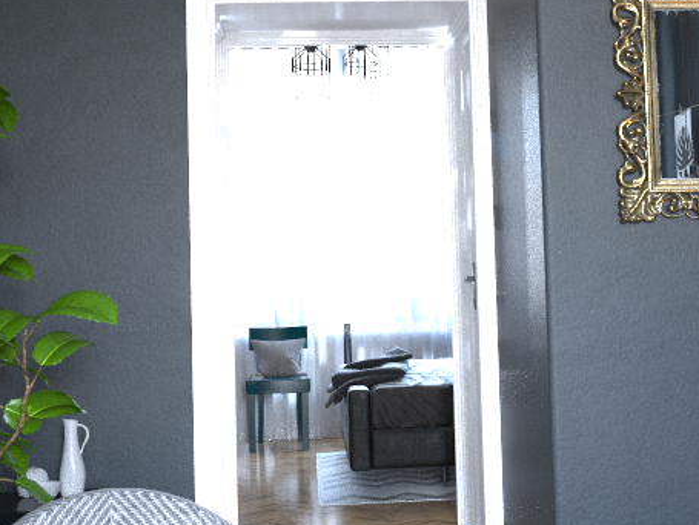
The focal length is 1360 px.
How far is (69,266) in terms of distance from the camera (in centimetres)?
513

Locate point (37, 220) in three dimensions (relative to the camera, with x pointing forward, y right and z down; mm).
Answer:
(5128, -1150, -160)

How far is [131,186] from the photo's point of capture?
5.14 meters

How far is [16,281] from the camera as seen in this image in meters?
5.12

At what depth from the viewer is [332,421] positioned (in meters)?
9.66

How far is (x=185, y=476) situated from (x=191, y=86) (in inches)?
56.9

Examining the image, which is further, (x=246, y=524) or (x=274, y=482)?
(x=274, y=482)

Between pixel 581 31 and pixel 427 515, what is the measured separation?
3.06 meters

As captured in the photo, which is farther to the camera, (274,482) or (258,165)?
(258,165)

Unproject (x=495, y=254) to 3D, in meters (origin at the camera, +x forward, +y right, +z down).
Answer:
(5.12, 0.55, -0.03)

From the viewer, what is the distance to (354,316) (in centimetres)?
971

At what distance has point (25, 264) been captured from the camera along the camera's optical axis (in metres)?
4.27

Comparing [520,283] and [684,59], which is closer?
[684,59]

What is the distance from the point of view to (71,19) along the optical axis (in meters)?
5.14

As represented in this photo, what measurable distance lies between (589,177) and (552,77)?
0.32m

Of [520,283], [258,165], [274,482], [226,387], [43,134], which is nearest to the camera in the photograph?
[520,283]

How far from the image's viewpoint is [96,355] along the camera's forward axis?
5128mm

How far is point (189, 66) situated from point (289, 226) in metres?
4.63

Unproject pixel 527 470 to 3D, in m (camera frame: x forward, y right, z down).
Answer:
(4.51, 0.59, 0.69)

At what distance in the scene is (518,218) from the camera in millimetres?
4536

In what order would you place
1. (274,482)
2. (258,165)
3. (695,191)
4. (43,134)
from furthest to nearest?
1. (258,165)
2. (274,482)
3. (43,134)
4. (695,191)

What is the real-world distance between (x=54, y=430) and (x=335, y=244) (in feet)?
15.6

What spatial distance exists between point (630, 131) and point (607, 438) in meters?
0.92
